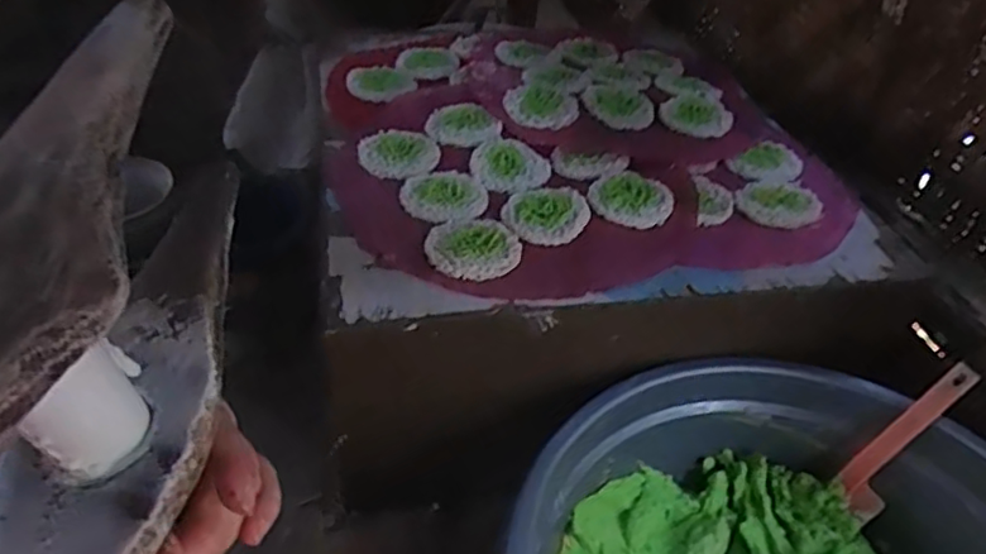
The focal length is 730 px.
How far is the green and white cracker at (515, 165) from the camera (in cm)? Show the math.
Edge pixels: (469, 163), (551, 168)
Physical size ~ 8.3 cm
Size in the image = sqrt((551 - 469)**2 + (168 - 163)**2) = 82 px
Distance = focal length * physical size / size in the image = 730 * 8.3 / 82 = 73.9 cm
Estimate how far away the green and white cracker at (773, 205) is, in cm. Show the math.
Edge pixels: (734, 203), (823, 207)
Physical size ~ 8.5 cm
Size in the image = sqrt((823 - 734)**2 + (207 - 203)**2) = 89 px
Distance = focal length * physical size / size in the image = 730 * 8.5 / 89 = 69.7 cm
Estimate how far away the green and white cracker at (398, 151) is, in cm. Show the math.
Edge pixels: (357, 154), (440, 154)
Physical size ~ 8.3 cm
Size in the image = 440 - 357 = 83 px
Distance = focal length * physical size / size in the image = 730 * 8.3 / 83 = 73.0 cm
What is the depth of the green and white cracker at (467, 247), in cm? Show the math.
Edge pixels: (424, 252), (522, 247)
Physical size ~ 8.3 cm
Size in the image = sqrt((522 - 424)**2 + (252 - 247)**2) = 98 px
Distance = focal length * physical size / size in the image = 730 * 8.3 / 98 = 61.8 cm
